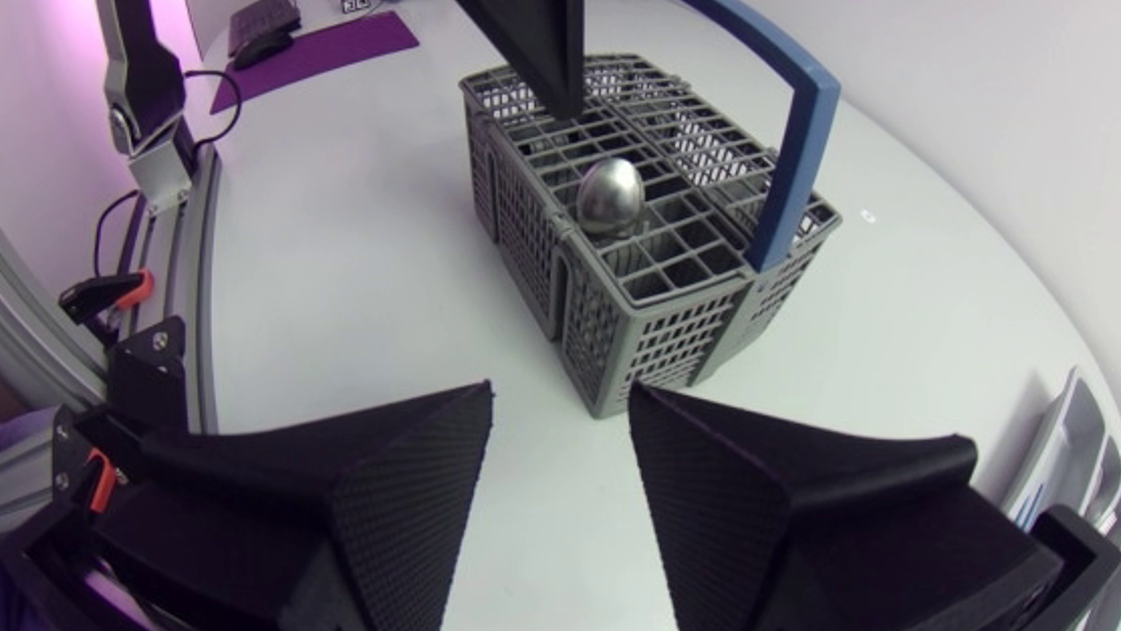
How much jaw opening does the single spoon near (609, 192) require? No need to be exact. 1 inch
